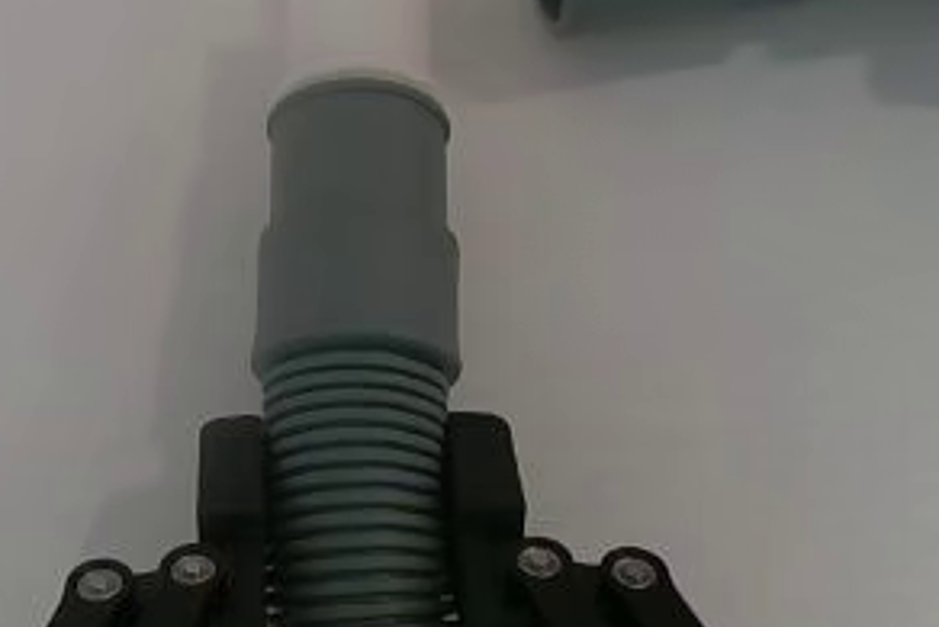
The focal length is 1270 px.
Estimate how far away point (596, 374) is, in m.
0.154
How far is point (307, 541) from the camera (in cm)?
15.1
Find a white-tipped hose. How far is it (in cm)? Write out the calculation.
Location: (355, 229)
Endpoints: (258, 323), (454, 320)
Apparent size = √((454 - 258)² + (323 - 320)²) = 196 px
Real size ≈ 2.4 cm
Depth = focal length × real size / apparent size = 1270 × 2.4 / 196 = 15.6 cm
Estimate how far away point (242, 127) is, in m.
0.169
